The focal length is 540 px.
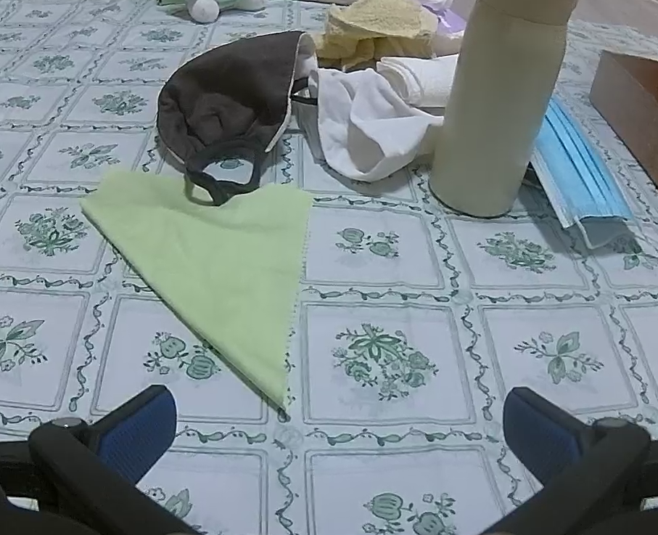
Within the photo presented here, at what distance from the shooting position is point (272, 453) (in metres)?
0.225

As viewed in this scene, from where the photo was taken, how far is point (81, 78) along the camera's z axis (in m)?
0.456

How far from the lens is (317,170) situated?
1.244 ft

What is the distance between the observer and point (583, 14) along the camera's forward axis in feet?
2.753

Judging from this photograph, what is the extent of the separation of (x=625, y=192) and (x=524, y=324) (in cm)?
20.9

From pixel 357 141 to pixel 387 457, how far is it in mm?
220

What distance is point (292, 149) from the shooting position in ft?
1.294

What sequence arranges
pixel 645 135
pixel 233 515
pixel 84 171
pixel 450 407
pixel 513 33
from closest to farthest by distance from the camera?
pixel 233 515
pixel 450 407
pixel 513 33
pixel 84 171
pixel 645 135

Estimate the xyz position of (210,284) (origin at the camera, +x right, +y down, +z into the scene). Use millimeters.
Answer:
(-64, 9, 289)

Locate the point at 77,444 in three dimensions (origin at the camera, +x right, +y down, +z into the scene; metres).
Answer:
(-0.045, 0.032, 0.086)

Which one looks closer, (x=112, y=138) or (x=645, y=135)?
(x=112, y=138)

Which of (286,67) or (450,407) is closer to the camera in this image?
(450,407)

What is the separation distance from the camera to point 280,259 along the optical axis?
1.014 feet

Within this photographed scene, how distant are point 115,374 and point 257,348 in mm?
71

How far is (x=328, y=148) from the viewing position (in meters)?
0.377

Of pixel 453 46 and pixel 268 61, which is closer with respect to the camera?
pixel 268 61

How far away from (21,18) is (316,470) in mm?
668

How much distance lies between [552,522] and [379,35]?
426mm

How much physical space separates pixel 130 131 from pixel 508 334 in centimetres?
31.2

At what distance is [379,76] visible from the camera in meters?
0.398

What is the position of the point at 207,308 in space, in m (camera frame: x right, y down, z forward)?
(-0.063, 0.021, 0.276)

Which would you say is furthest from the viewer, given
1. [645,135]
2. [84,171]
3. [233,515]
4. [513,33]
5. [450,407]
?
[645,135]

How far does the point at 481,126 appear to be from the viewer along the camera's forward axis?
0.329 metres
